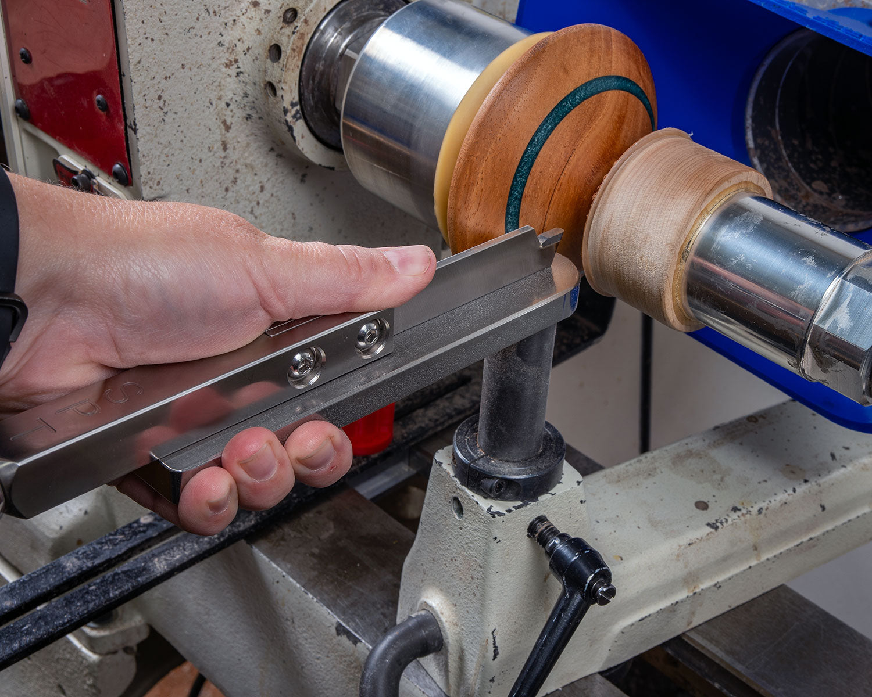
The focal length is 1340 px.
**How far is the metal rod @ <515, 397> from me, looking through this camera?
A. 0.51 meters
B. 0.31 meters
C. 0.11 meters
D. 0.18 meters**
A.

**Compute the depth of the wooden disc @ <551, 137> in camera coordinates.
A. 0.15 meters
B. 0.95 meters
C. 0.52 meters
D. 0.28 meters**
C.

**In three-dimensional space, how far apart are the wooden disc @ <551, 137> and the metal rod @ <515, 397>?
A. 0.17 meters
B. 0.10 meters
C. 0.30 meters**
B.

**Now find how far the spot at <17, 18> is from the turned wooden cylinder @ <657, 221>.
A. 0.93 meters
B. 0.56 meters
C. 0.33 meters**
C.

